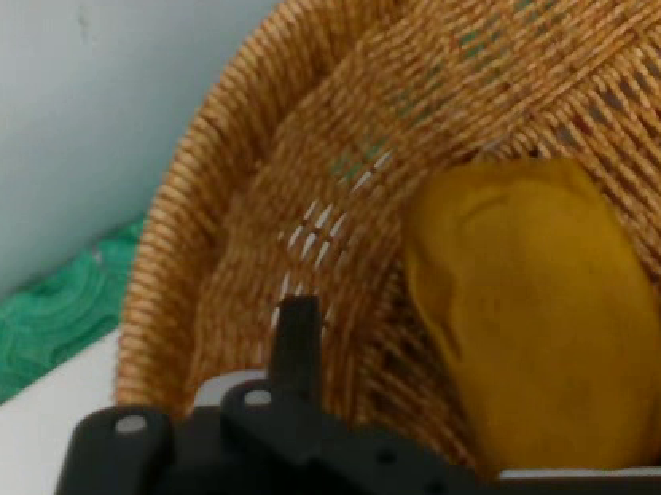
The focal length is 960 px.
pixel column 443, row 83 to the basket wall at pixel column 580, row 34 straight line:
4.6 centimeters
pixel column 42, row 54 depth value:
41.4 centimeters
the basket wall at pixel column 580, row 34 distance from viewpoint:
28.1 centimeters
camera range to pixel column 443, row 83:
27.2 centimeters
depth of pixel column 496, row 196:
23.0 centimeters
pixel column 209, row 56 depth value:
48.2 centimeters
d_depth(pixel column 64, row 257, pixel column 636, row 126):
28.7 centimeters
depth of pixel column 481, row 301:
22.1 centimeters
